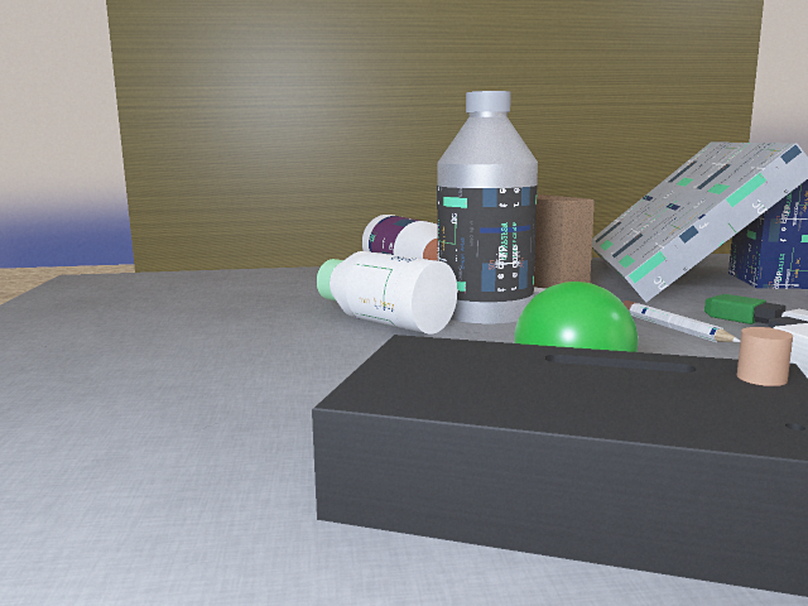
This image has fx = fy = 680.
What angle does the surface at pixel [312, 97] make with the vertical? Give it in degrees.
0 deg.
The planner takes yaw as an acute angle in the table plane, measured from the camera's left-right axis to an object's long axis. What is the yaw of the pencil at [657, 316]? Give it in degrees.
66 deg.
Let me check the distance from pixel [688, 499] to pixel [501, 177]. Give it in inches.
11.2 in.
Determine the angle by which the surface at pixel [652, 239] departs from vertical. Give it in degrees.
49 deg.
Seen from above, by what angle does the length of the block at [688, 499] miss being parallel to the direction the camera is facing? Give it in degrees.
73 deg.
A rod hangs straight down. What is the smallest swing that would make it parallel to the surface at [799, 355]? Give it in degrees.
0 deg.
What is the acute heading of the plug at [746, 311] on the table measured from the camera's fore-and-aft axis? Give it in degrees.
42 deg.
